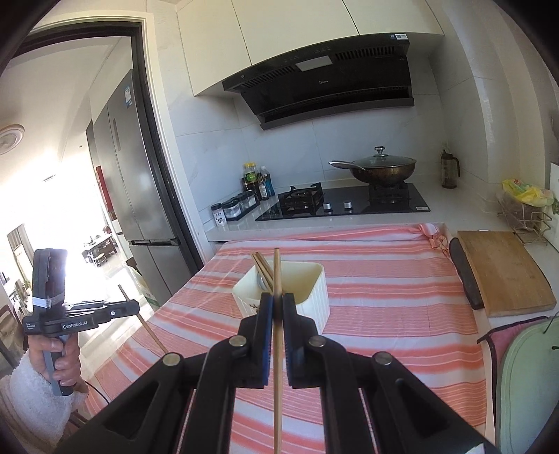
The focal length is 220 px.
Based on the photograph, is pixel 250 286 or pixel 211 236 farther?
pixel 211 236

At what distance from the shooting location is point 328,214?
84.5 cm

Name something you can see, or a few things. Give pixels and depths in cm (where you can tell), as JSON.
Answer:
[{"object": "fridge", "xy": [140, 164], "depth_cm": 95.9}, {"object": "wooden cutting board", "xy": [503, 272]}, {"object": "holder", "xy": [307, 290]}]

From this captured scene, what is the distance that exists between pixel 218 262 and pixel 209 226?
0.30m

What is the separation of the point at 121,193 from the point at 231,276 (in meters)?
1.17

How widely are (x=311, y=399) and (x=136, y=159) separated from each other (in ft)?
4.29

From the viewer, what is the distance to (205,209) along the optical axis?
1045 millimetres

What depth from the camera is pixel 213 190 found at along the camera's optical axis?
1.10 metres

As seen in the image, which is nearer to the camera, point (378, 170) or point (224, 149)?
point (378, 170)

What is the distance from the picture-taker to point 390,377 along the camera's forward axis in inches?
2.09

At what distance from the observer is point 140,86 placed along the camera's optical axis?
2.248ft

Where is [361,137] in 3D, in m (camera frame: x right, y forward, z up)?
(0.484, 1.040, 0.590)

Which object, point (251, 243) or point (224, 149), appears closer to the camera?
point (251, 243)

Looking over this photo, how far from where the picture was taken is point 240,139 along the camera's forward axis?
1303 millimetres

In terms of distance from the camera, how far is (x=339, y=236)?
0.71 m

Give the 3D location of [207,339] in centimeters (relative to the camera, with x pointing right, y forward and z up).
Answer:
(-16.6, 46.1, -23.8)

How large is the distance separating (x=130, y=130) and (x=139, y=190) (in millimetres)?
376

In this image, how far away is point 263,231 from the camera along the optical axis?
872 millimetres
